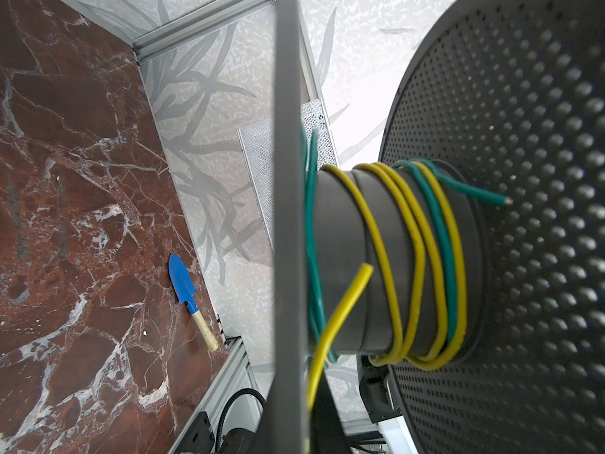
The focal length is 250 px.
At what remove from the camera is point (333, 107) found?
589 millimetres

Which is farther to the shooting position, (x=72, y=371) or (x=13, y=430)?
(x=72, y=371)

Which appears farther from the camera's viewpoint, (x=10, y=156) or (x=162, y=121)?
(x=162, y=121)

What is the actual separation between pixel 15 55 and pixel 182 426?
0.581 meters

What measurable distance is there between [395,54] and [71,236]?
66.7 centimetres

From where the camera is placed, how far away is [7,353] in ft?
0.862

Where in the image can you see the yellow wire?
[348, 303]

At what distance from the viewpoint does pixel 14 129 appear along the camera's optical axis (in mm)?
313

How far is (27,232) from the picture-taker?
0.302 m

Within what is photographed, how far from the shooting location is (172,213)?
21.99 inches

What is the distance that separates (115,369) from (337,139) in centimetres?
57.2

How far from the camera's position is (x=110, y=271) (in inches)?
15.47

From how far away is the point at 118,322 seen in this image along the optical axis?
38.4 centimetres

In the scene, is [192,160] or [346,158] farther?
[192,160]

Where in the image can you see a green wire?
(445, 235)

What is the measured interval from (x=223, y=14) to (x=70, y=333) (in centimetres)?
63.5

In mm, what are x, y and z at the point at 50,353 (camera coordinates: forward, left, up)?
(296, 296, -139)

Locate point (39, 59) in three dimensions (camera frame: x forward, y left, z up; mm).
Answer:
(361, 376, 225)

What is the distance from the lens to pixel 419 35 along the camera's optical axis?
21.35 inches
